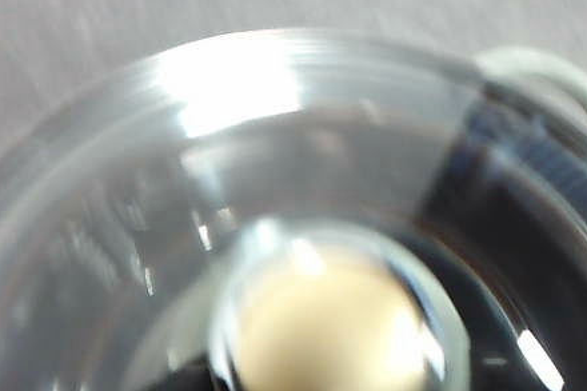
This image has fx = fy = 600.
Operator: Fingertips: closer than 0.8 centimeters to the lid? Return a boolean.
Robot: false
